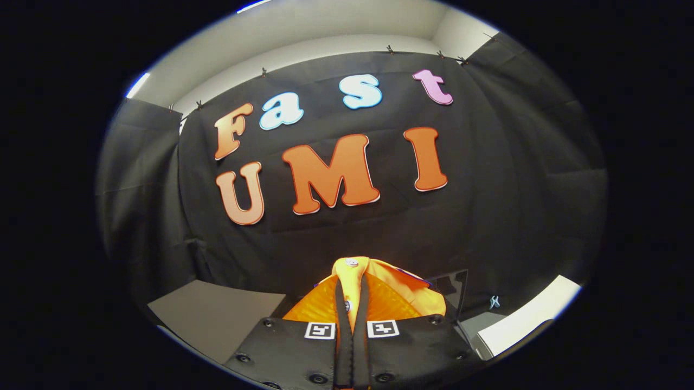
How far away from the viewer does the spot @ column 379, row 298 sit? I need it in inches.
About 3.7 in.
Estimate the distance that separates the spot @ column 452, row 287 and the spot @ column 379, row 298. I need it in inches.
About 11.9 in.
What's the depth to the spot @ column 452, row 287? I need it in inches.
About 11.2 in.
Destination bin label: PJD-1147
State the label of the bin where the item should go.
PJD-1147
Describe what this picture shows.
A fisheye view shows a gripper with orange and yellow parts and two square markers in front of a black curtain bearing colourful letters that spell "Fast UMI".
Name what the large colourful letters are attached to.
A black cloth backdrop
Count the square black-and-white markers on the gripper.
There are two square markers.
